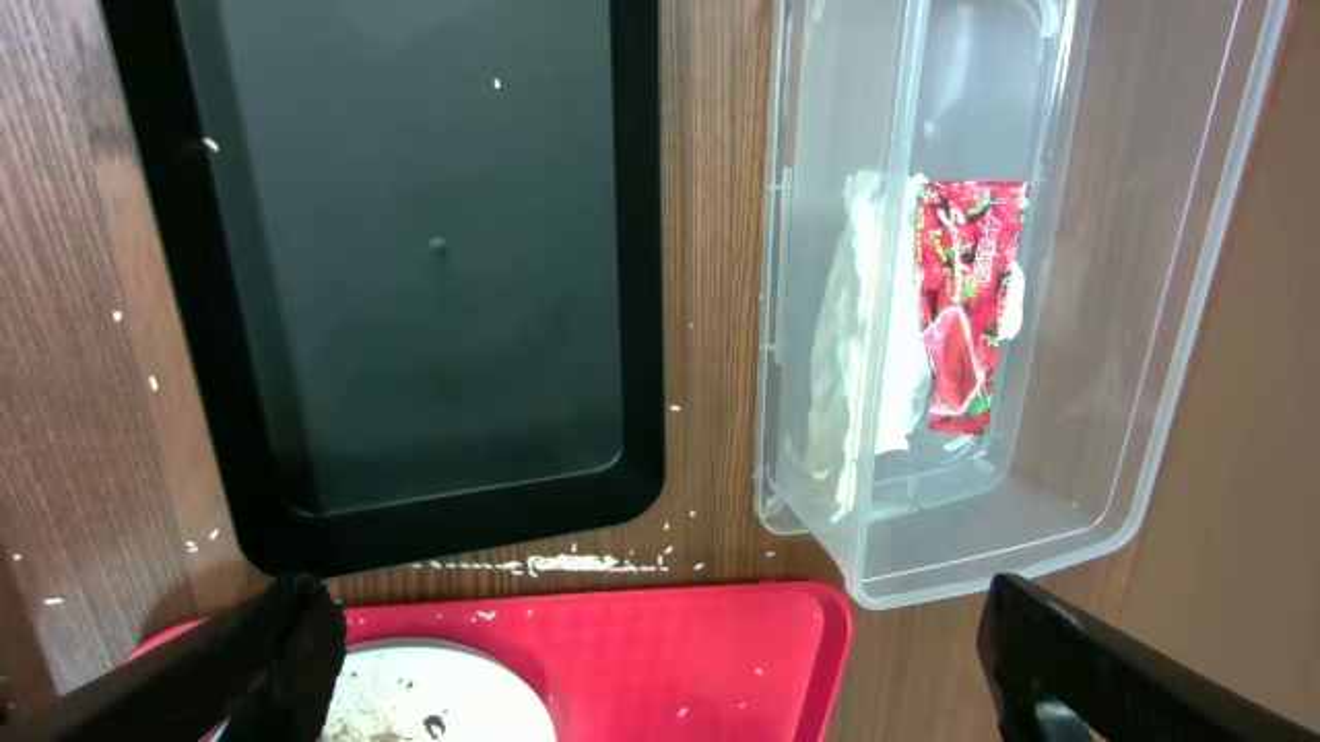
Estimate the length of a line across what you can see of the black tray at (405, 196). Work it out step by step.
Physical size ≈ 20.6 cm
Edges: (174, 288), (661, 280)
Size in the image = √((661 − 174)² + (288 − 280)²) = 487 px
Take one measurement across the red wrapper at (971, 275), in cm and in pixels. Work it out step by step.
Physical size ≈ 12.9 cm
Edges: (971, 182), (971, 433)
Size in the image = 433 − 182 = 251 px
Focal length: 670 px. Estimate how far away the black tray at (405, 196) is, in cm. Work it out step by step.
Depth = focal length × physical size / size in the image = 670 × 20.6 / 487 = 28.3 cm
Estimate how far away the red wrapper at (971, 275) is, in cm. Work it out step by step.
Depth = focal length × physical size / size in the image = 670 × 12.9 / 251 = 34.4 cm
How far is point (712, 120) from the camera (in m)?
0.32
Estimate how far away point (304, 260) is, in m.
0.28
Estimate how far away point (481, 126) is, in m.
0.29
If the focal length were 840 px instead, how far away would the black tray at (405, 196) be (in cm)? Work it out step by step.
Depth = focal length × physical size / size in the image = 840 × 20.6 / 487 = 35.5 cm
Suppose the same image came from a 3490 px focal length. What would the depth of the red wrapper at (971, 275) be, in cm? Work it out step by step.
Depth = focal length × physical size / size in the image = 3490 × 12.9 / 251 = 179.4 cm
